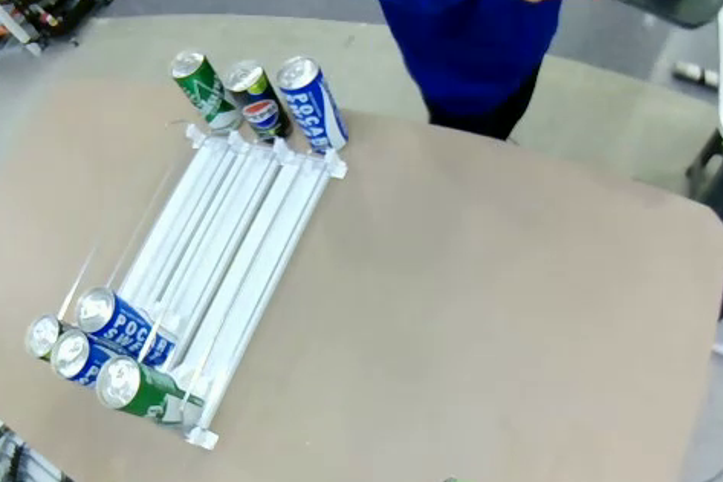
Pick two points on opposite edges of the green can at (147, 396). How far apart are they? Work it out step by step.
Actual span ~ 4.5 cm
Opposite edges: (139, 414), (158, 373)
Apparent span = sqrt((158 - 139)**2 + (414 - 373)**2) = 45 px
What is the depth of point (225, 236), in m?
0.694
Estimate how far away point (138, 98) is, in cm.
86.1
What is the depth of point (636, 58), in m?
1.579
